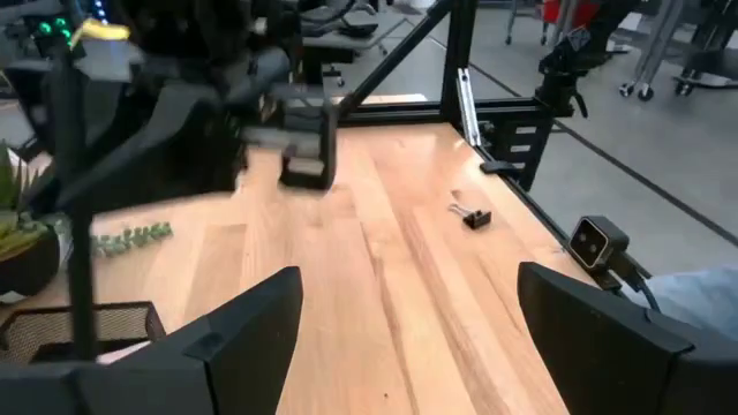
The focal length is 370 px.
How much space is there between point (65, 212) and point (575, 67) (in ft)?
2.703

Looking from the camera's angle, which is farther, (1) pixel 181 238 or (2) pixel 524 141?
(2) pixel 524 141

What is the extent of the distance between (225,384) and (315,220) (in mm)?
416

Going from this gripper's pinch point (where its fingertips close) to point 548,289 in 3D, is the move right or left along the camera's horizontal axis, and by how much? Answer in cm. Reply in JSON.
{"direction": "right", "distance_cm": 3.2}

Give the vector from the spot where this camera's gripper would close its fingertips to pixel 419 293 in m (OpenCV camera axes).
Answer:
(0.038, 0.064, 0.270)

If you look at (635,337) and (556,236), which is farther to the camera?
(556,236)

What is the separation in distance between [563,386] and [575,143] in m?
3.020

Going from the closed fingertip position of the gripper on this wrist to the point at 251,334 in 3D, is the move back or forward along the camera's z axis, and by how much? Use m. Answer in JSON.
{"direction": "back", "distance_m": 0.036}

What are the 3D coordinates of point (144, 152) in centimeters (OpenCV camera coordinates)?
(-10.3, -2.6, 16.7)

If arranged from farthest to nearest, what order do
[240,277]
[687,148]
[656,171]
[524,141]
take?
[687,148], [656,171], [524,141], [240,277]

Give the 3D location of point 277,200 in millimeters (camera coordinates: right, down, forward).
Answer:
(-130, -16, 515)

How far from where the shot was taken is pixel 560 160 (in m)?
2.464

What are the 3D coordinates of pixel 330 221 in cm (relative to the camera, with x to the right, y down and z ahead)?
(-5.3, 1.3, 47.7)

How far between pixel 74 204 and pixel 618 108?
4.025 meters

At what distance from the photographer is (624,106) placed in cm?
336.1

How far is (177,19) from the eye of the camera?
0.630ft

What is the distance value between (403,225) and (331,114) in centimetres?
29.7

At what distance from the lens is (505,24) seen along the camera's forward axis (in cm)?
532.5

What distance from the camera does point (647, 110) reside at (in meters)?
3.284

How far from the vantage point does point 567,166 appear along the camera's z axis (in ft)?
7.886

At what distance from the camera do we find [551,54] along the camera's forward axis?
738 mm

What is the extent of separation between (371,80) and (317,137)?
1.775 feet

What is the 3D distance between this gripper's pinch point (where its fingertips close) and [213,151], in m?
0.139

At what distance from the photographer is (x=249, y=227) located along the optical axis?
0.462 metres

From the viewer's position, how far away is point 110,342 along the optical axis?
1.031ft

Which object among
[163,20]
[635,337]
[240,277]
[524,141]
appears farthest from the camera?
[524,141]

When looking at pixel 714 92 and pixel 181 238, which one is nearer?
pixel 181 238
